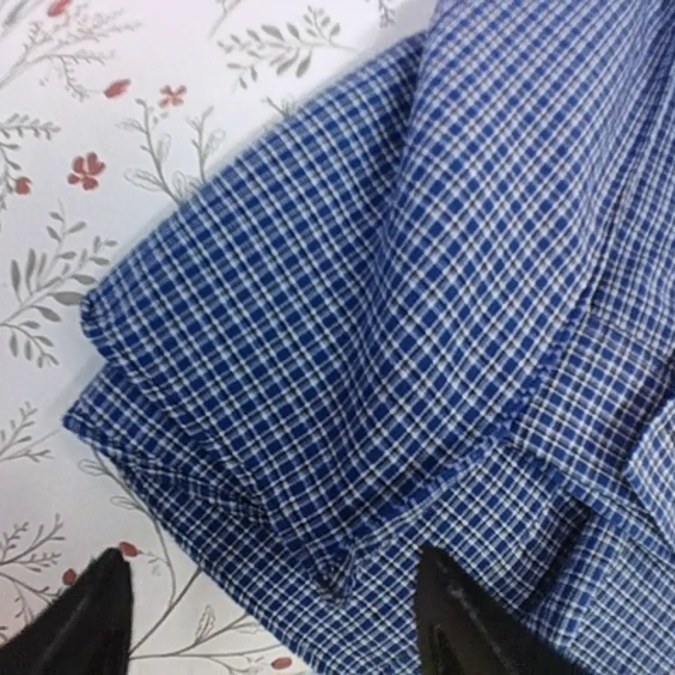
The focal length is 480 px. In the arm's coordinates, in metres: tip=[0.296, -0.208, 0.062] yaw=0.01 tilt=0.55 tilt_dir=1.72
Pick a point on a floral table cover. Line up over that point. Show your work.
Floral table cover: pixel (90, 111)
Going straight down, the gripper lands at: (286, 523)
Gap right in the image: about -0.081 m
Gap up in the image: about 0.151 m
Image right, in the arm's axes = (cos(yaw), sin(yaw)) = (cos(0.01), sin(0.01)) = (1.000, 0.010)
Image up, in the arm's axes = (-sin(yaw), cos(yaw)) = (-0.010, 1.000)
Move = gap right * image right + gap up * image up = -0.081 * (1.000, 0.010) + 0.151 * (-0.010, 1.000) = (-0.083, 0.150) m
Goal = tip + move = (0.296, -0.208) + (-0.083, 0.150) = (0.213, -0.058) m
Distance to move = sqrt((-0.083)^2 + 0.150^2) = 0.171 m
Already lined up (within 0.02 m)? 0.171 >= 0.02, so no
